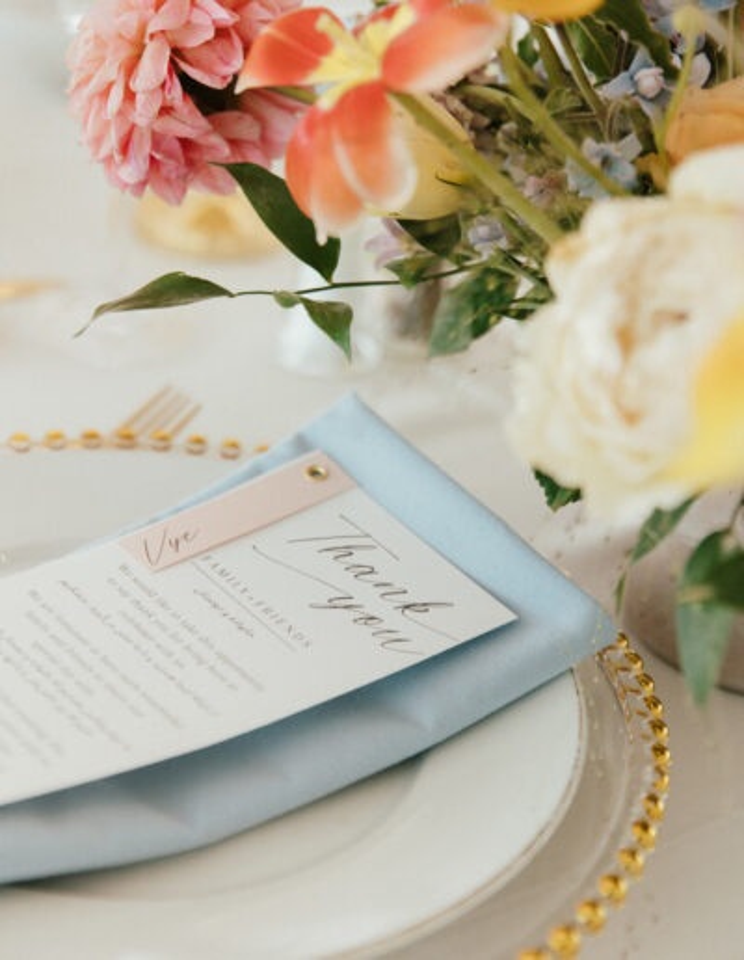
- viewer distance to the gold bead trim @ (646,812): 63.9 centimeters.
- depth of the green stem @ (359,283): 68.1 centimeters.
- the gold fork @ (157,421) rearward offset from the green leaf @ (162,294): 21.6 centimeters.
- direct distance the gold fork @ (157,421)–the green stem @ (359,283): 22.4 centimeters.
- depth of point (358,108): 54.3 centimeters.
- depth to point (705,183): 49.7 centimeters.
